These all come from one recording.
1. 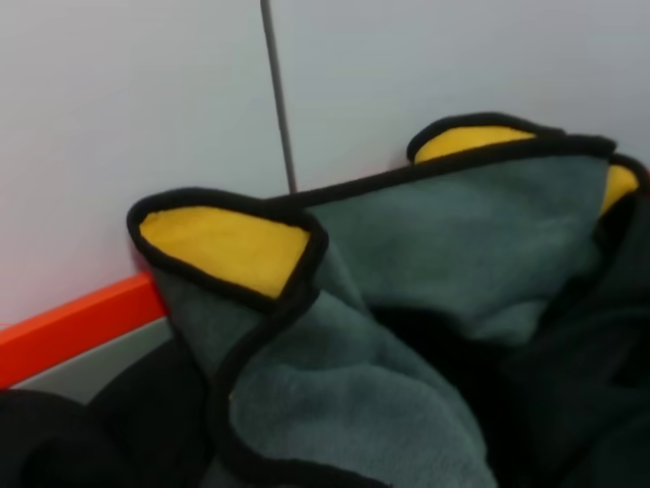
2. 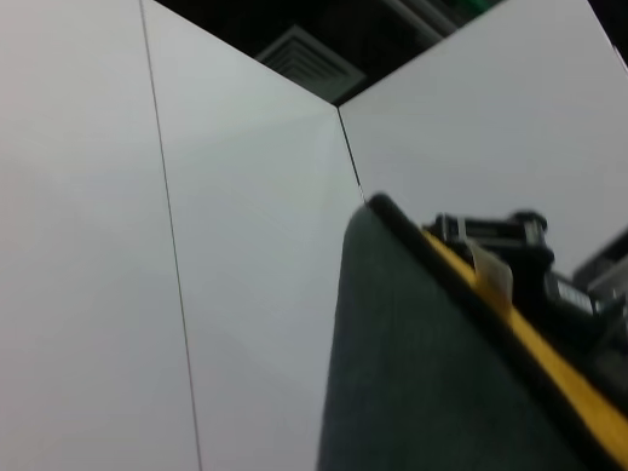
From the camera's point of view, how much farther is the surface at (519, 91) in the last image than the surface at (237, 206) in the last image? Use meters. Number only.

0.140

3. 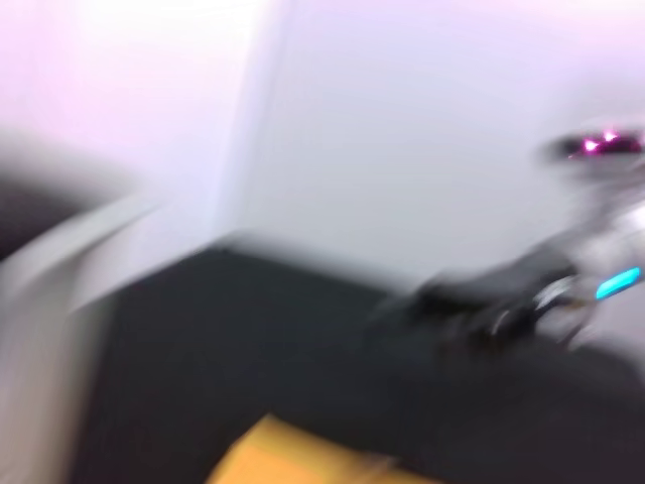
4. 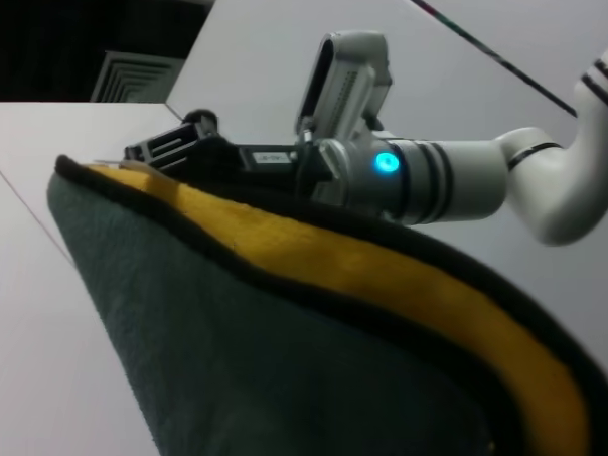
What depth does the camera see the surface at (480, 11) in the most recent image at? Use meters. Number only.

0.791

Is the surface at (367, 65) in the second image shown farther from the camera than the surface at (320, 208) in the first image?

yep

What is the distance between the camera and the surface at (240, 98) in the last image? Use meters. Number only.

0.993

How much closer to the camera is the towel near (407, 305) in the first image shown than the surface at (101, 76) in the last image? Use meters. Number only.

1.832

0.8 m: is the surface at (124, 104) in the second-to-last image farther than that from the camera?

nope

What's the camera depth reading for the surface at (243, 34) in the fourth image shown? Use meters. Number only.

0.978

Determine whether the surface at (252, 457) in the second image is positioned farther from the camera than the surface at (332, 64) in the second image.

nope

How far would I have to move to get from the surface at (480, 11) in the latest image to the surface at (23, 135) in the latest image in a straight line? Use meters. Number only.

0.611

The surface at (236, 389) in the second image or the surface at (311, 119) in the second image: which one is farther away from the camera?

surface at (311, 119) in the second image

